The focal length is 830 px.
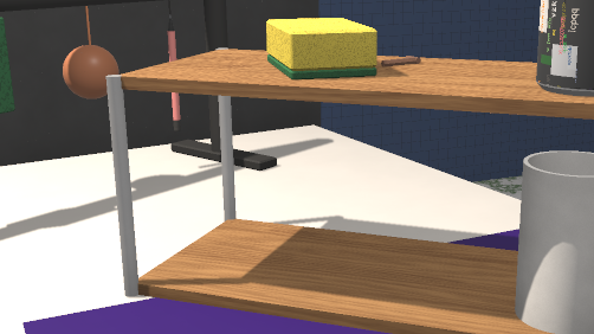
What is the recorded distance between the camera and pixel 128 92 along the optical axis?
1.104 meters

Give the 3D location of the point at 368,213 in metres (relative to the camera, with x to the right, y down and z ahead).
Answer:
(0.073, 0.047, 0.836)

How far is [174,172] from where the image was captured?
39.58 inches

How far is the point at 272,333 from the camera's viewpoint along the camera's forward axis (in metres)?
0.583

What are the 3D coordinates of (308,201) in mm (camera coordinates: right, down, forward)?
(12, 37, 880)

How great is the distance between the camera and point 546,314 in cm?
54.8

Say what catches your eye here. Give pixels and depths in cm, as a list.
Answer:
- ball [89, 71]: 87.0 cm

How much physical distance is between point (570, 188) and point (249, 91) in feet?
0.737

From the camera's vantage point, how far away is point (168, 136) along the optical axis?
3.751 ft

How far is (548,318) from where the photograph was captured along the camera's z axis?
54.7 centimetres

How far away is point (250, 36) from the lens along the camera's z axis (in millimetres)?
1168

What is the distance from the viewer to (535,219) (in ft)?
1.774
